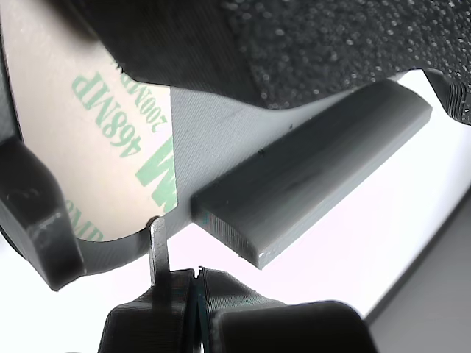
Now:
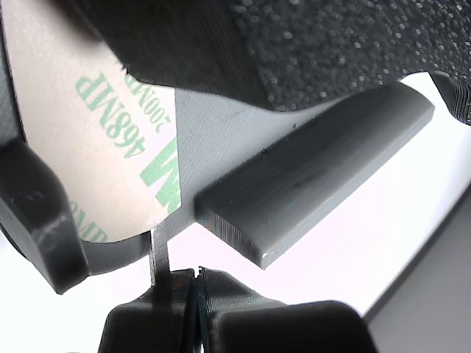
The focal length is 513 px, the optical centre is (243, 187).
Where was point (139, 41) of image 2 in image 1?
[133, 39]
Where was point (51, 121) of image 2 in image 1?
[48, 120]
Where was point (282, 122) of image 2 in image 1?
[278, 122]
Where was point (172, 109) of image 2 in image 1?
[168, 109]
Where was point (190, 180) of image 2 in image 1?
[187, 180]
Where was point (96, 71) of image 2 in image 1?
[92, 71]
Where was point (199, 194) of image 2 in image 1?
[195, 194]
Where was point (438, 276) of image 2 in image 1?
[438, 278]
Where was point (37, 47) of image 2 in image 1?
[33, 46]
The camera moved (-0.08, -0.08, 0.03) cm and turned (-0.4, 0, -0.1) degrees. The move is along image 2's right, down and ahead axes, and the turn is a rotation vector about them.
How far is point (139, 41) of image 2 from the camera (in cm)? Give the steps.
In image 1: (133, 39)
Lens distortion: too large to triangulate
Depth ≈ 5.6 cm
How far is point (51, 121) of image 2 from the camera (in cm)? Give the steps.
In image 1: (48, 120)
Lens distortion: too large to triangulate
Depth ≈ 7.3 cm
